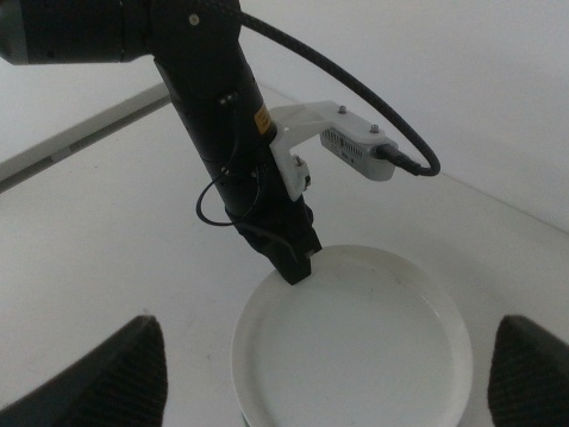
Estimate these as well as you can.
From the wrist camera view, how far is the white bowl at (354, 346) from the fingertips? I need it in meters. Return JSON.
Answer: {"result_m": 0.400}
